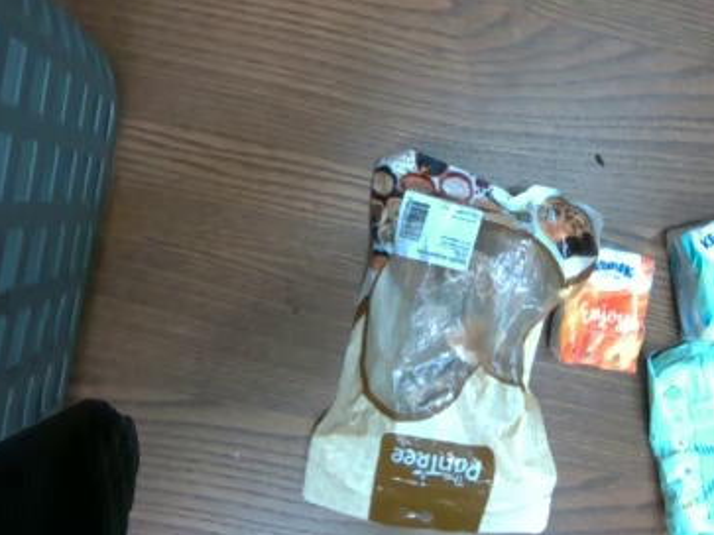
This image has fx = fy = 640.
1. For a 1.2 in opening, is the white printed label located at [437, 229] narrow enough? Return a boolean.
False
2. How far does the camera sit from the tan bag located at [427, 449], in inches?
Roughly 14.8 in.
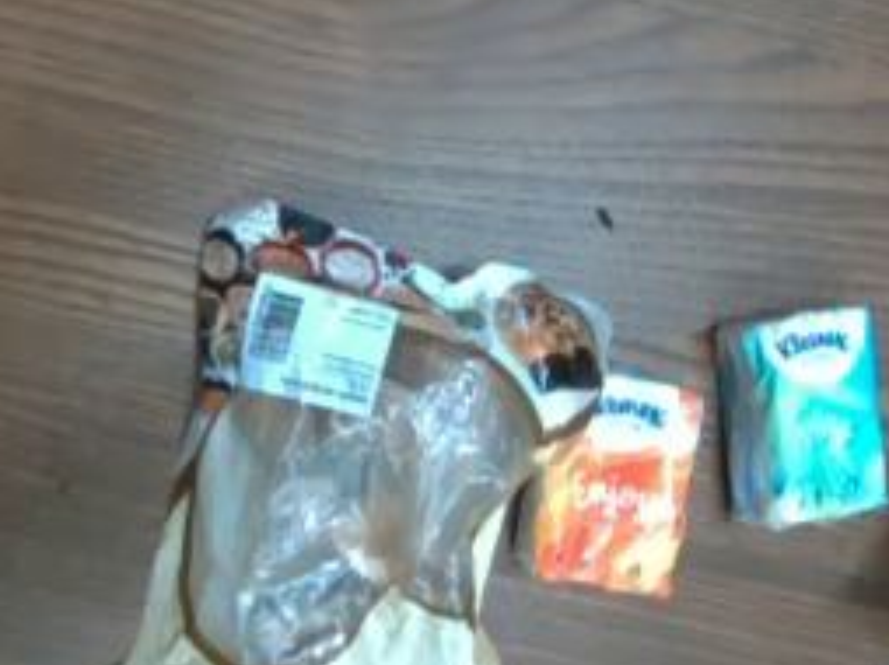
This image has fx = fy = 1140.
3. For a 0.9 in opening, is the white barcode label located at [316, 341] narrow enough? Return a boolean.
False
4. How far does the camera sit from the white barcode label located at [316, 341], in inches?
Roughly 14.9 in.
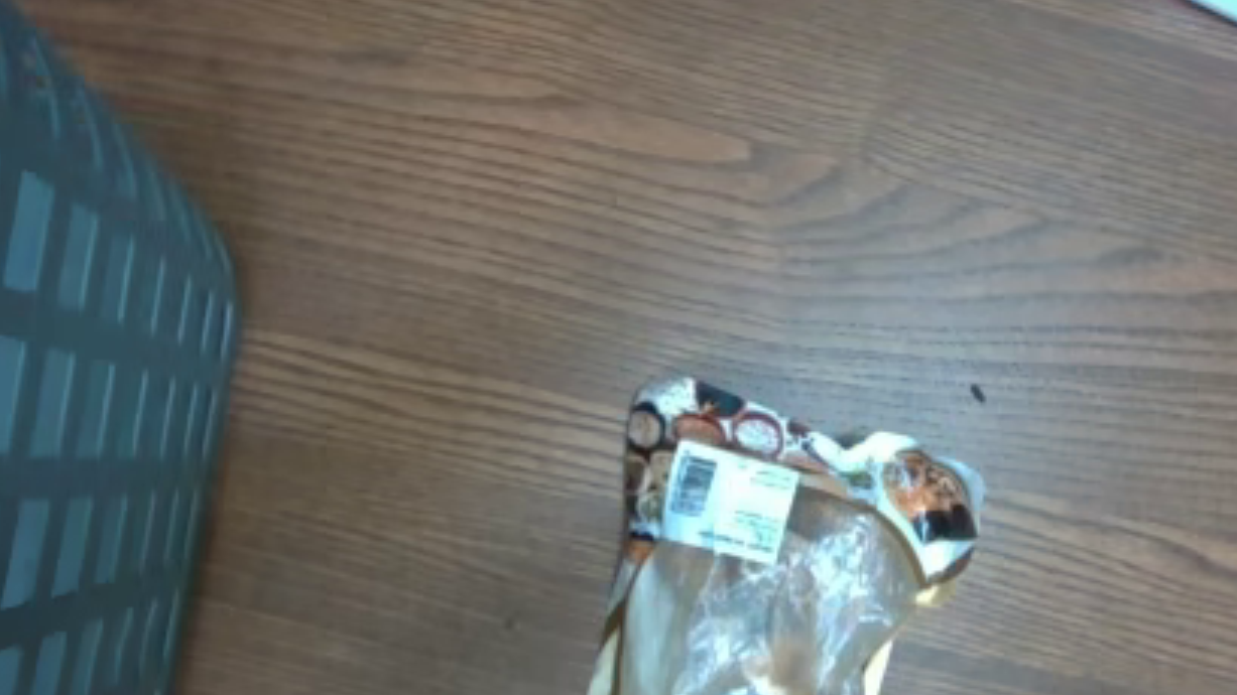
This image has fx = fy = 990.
5. How far does the camera sit from the white barcode label located at [730, 491], in inches?
Roughly 15.0 in.
